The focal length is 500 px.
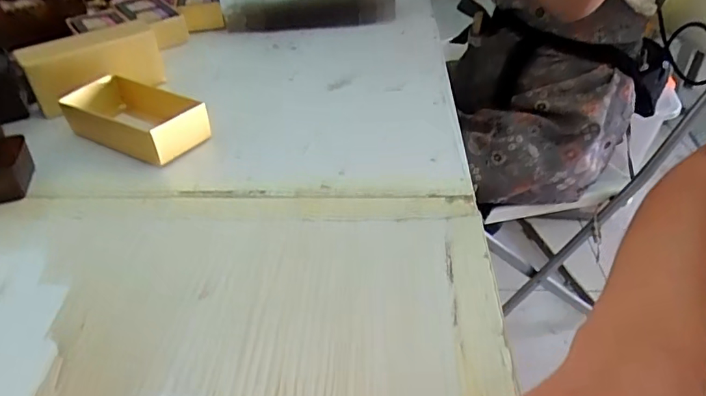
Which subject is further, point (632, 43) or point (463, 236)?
point (632, 43)

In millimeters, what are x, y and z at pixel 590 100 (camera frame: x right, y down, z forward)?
(344, -141, 729)

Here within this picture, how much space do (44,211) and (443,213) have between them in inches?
10.88

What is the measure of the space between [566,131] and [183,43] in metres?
0.53

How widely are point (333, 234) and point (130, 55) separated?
293 millimetres

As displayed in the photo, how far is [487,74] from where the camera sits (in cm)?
84.5

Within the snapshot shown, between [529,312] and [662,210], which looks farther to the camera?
[529,312]

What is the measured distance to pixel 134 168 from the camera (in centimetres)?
38.9

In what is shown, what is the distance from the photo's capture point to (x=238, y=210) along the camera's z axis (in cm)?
34.6

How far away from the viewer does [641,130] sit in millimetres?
1196

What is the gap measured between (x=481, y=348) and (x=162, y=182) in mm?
254

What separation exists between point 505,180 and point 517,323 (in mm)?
545

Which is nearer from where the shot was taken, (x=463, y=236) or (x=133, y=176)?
(x=463, y=236)

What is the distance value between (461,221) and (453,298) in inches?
2.60

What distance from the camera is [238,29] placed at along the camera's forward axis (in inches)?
24.05

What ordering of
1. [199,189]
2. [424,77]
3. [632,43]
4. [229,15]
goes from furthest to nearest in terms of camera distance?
1. [632,43]
2. [229,15]
3. [424,77]
4. [199,189]

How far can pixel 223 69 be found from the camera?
1.757ft

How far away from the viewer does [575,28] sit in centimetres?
70.8

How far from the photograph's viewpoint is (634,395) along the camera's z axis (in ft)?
0.56

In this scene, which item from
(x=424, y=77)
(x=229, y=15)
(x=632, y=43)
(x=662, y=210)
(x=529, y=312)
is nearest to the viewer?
(x=662, y=210)

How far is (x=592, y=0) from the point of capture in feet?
2.09

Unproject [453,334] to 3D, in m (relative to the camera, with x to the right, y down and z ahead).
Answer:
(0.051, 0.070, 0.258)

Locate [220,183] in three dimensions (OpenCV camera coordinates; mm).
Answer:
(-96, -11, 367)
